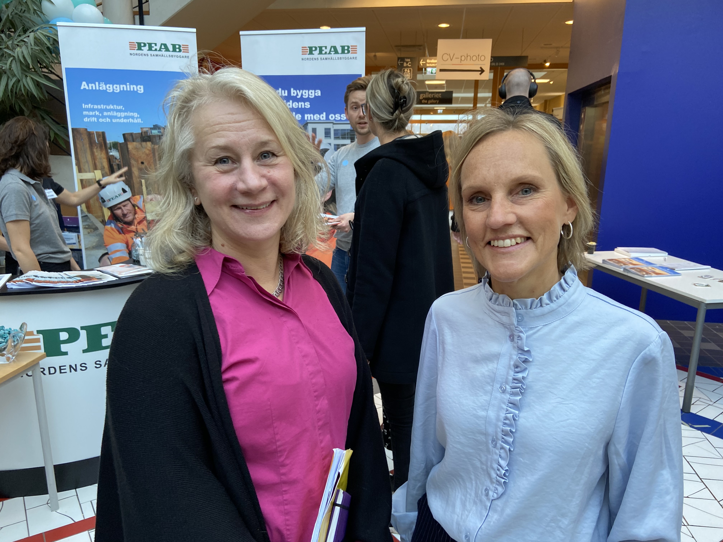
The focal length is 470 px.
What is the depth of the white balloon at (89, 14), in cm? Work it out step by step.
Edges: (72, 14), (103, 15)
Actual span ≈ 33.1 cm
Span in pixels = √((103 − 72)² + (15 − 14)²) = 31 px
Depth = focal length × actual span / span in pixels = 470 × 33.1 / 31 = 501.8 cm
